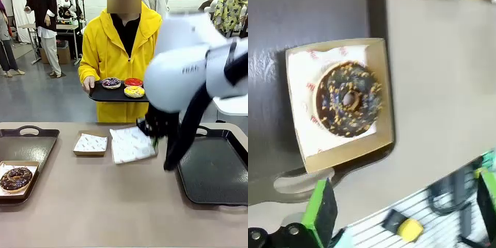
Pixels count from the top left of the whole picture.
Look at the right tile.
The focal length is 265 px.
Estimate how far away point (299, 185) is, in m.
0.314
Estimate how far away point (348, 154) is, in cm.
33.3
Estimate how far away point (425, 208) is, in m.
0.704
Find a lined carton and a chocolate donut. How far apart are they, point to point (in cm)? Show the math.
Lined carton: pixel (381, 135), depth ~ 36.4 cm
Chocolate donut: pixel (348, 100), depth ~ 31.3 cm
Offset across the image ~ 5.9 cm
Depth offset = 36.4 - 31.3 = 5.1 cm
Straight-line distance = sqrt(offset across the image**2 + depth offset**2) = sqrt(5.9**2 + 5.1**2) = 7.8 cm
